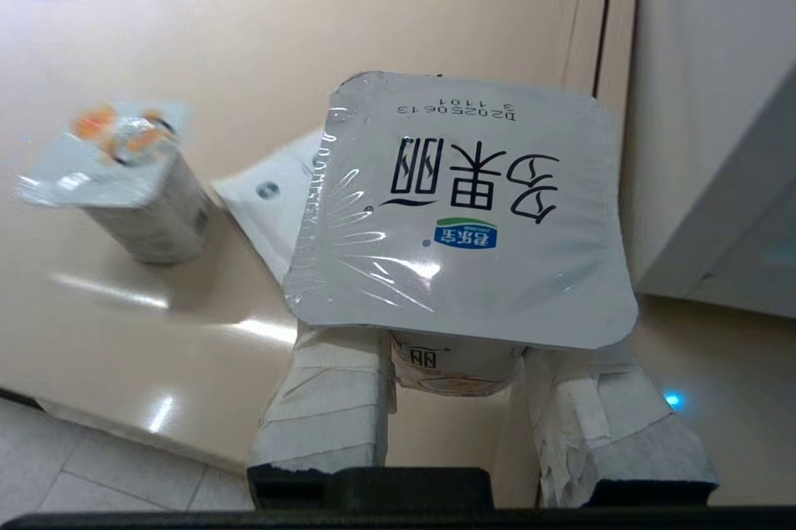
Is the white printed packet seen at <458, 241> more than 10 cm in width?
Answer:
Nope
